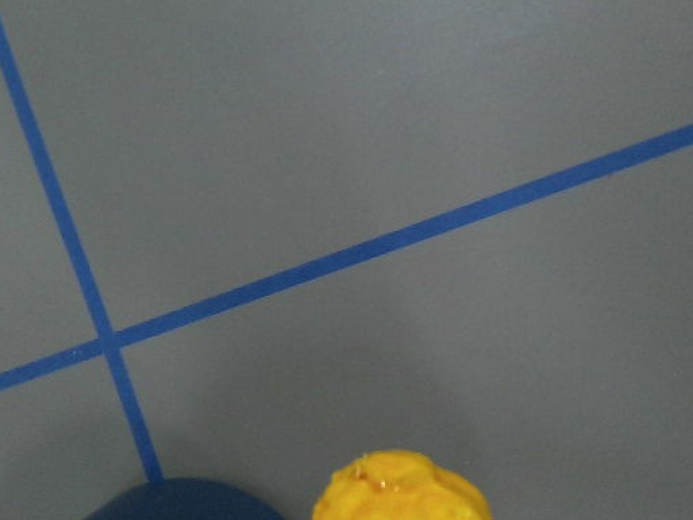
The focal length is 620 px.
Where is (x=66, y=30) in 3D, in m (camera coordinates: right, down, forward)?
(-0.165, -0.136, 0.371)

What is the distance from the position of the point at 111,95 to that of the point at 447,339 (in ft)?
0.786

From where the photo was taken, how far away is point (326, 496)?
15.8cm

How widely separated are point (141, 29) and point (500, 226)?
0.767 feet

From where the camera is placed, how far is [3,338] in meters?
0.380

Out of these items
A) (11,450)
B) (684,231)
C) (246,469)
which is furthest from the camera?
(11,450)

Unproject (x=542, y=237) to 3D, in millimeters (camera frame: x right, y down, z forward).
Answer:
(103, -12, 328)

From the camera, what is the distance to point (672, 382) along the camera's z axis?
31.9 centimetres

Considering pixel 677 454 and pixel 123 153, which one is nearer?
pixel 677 454

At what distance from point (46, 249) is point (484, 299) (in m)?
0.259

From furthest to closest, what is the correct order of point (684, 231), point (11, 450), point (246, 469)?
point (11, 450)
point (246, 469)
point (684, 231)

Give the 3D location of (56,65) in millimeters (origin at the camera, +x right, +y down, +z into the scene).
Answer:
(-172, -116, 373)

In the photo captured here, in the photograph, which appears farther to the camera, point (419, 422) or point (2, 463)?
point (2, 463)

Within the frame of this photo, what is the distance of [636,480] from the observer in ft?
1.055

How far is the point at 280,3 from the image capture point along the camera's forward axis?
1.148 ft

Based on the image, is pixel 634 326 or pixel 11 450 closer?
pixel 634 326

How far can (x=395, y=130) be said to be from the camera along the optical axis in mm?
340

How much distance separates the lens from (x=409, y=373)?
340 millimetres

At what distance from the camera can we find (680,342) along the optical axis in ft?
1.043

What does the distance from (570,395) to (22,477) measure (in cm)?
32.7

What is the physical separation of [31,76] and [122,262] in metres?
0.125

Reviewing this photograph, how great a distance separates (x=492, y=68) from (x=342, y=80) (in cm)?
8.1

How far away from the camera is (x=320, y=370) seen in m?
0.348
